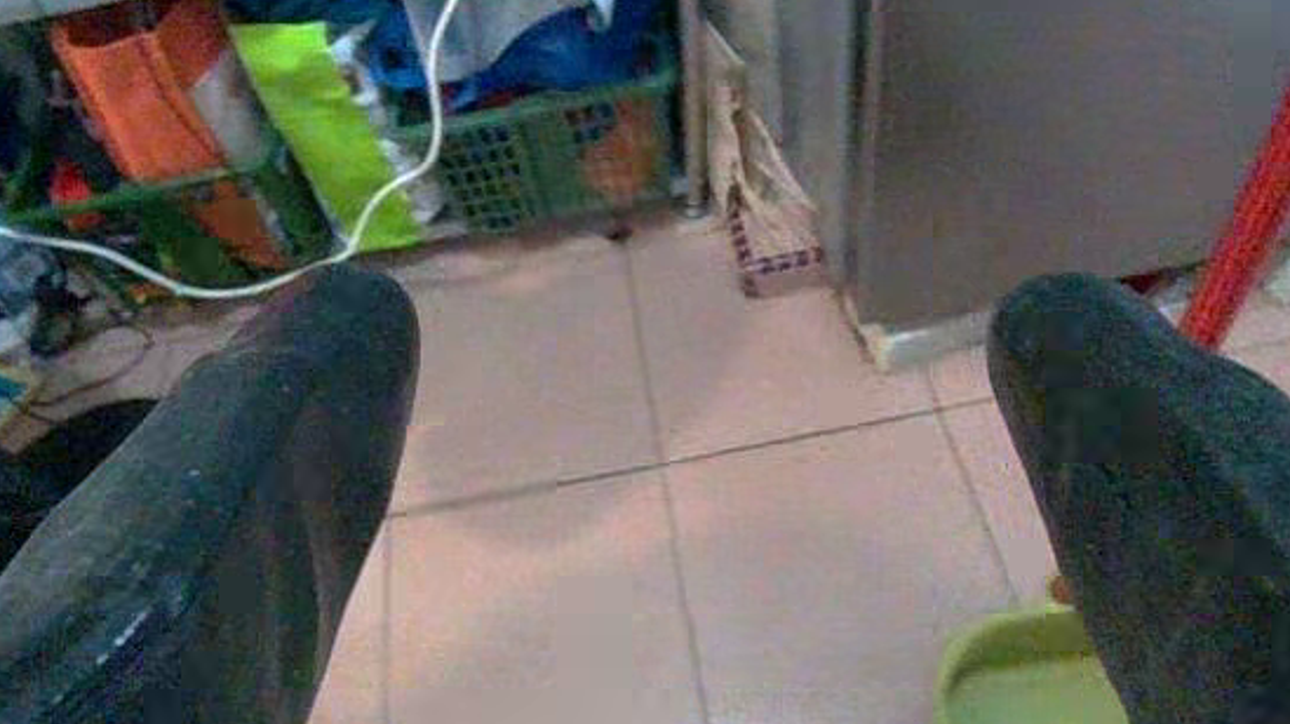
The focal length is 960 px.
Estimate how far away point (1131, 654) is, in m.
0.079
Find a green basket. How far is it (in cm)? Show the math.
Pixel: (551, 156)
Edge pixels: (450, 193), (668, 120)
Span in the image = sqrt((668 - 450)^2 + (193 - 120)^2) = 230 px
True span: about 25.3 cm
Depth = focal length * true span / span in the image = 960 * 25.3 / 230 = 105.6 cm
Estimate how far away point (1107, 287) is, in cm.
9.2
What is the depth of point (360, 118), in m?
0.972
